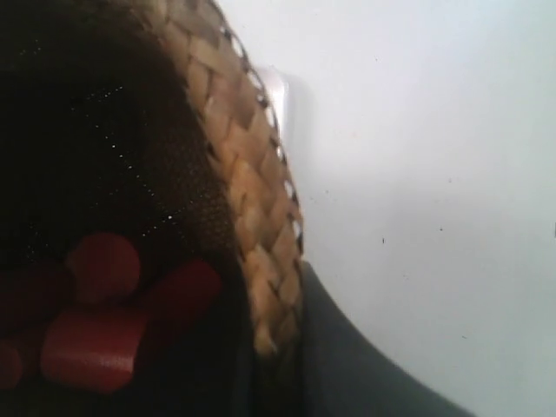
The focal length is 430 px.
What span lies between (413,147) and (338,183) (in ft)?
0.283

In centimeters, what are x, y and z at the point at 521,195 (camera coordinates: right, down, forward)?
(24.5, 0.4, 43.2)

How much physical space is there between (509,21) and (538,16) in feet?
0.117

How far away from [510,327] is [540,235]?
9.6cm

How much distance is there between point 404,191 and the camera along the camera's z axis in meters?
0.421

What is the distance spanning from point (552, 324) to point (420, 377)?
0.457 ft

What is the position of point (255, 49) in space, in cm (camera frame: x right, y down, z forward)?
(-2.1, -14.3, 43.3)

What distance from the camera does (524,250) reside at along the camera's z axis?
0.422m

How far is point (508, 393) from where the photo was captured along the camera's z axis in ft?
1.298

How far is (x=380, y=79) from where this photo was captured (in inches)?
17.35

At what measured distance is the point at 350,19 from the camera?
1.479 feet

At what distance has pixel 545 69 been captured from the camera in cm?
46.2

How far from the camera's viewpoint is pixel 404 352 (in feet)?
1.288

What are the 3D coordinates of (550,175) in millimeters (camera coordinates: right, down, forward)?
(278, -15, 439)

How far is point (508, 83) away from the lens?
45.4cm

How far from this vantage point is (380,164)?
0.423 m

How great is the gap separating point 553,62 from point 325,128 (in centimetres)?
26.4

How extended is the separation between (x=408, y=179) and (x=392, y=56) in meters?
0.131
